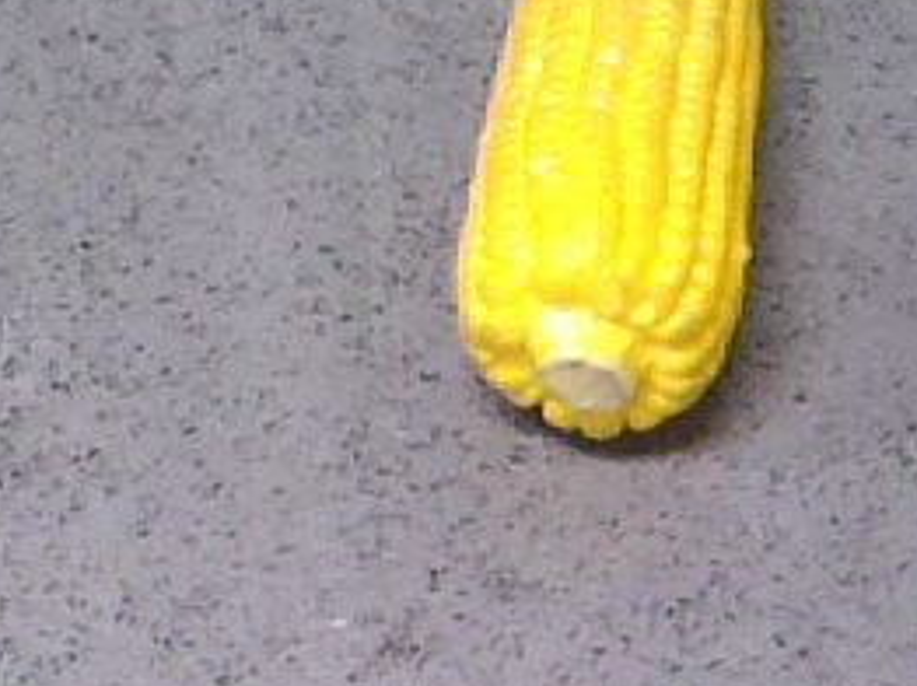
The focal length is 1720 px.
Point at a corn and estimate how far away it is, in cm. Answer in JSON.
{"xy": [603, 239], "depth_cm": 28.9}
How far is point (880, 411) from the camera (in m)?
0.33
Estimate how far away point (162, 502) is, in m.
0.32
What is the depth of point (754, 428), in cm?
32.5
